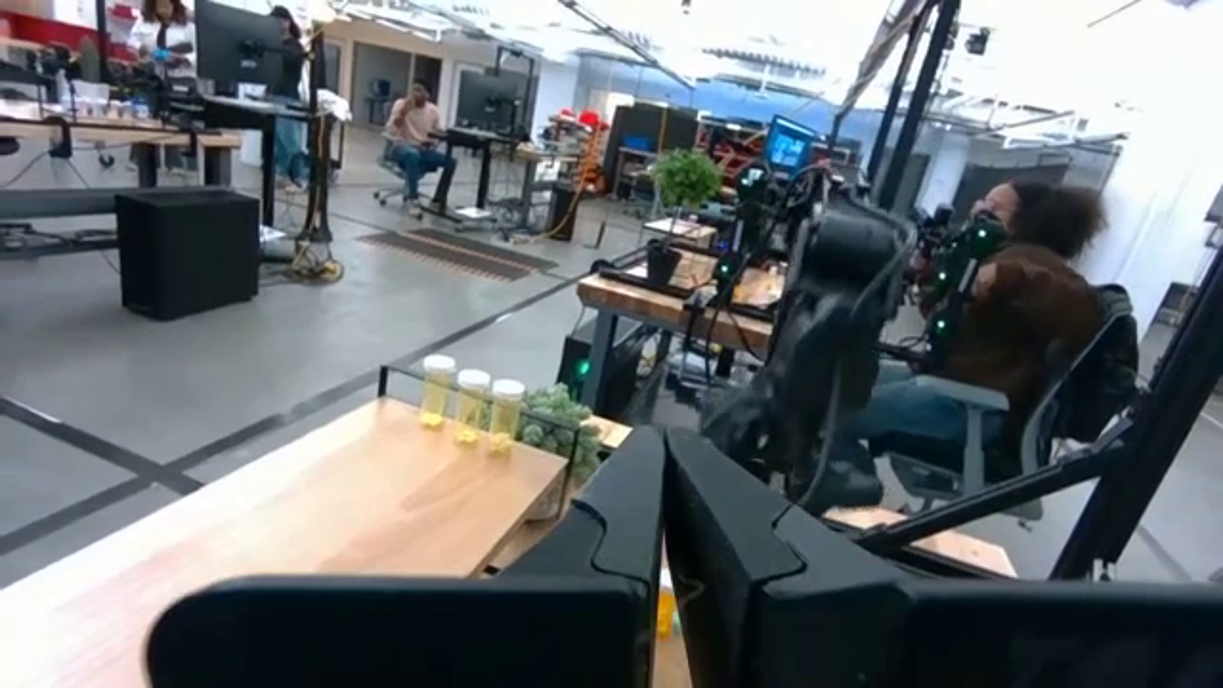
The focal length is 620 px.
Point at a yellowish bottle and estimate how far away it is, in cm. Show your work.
Position in the image: (440, 364)
Edges: (436, 427), (439, 356)
Size in the image = sqrt((439 - 436)**2 + (427 - 356)**2) = 71 px
Actual size ~ 6.5 cm
Depth = focal length * actual size / size in the image = 620 * 6.5 / 71 = 56.8 cm
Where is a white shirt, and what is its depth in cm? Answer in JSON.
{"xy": [180, 31], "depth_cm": 339.5}
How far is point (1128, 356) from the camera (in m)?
1.778
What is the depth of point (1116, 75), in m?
3.985
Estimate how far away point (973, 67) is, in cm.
429.6
